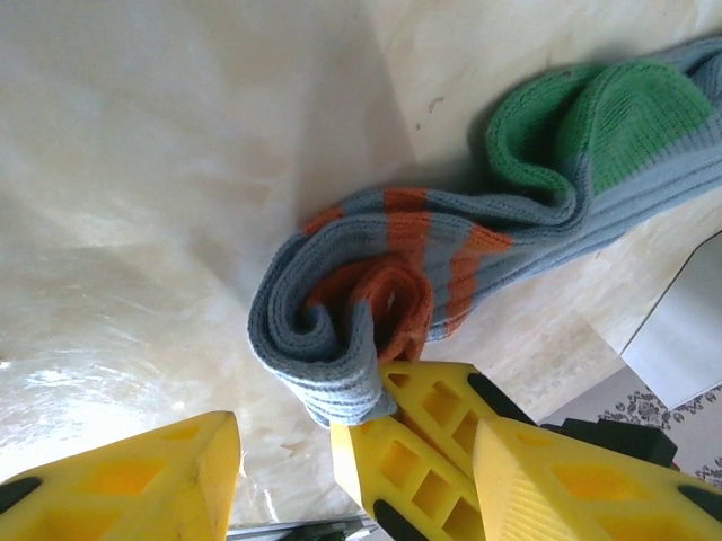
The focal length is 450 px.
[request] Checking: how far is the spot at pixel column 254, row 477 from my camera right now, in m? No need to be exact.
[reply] Approx. 0.23 m
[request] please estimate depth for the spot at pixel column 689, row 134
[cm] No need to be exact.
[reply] Approx. 12 cm
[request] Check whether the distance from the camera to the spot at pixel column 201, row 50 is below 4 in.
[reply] Yes
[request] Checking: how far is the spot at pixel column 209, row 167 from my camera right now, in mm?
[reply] Approx. 80 mm
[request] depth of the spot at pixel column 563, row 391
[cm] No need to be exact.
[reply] Approx. 56 cm
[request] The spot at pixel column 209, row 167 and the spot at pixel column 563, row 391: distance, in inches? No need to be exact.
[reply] Approx. 23 in
